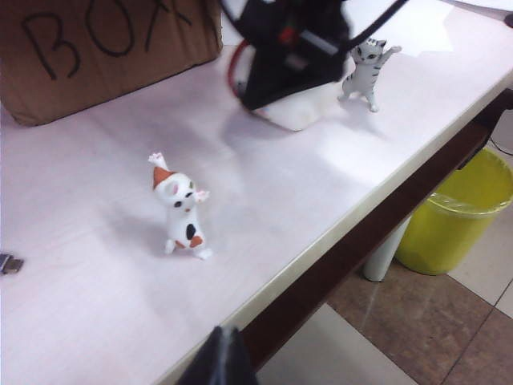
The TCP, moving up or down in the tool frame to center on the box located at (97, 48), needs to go 4 cm up.
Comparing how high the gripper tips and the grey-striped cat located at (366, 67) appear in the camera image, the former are lower.
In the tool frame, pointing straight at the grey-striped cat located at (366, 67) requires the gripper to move up.
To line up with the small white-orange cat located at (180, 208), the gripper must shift left.
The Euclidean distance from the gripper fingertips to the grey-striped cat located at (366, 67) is 24 cm.
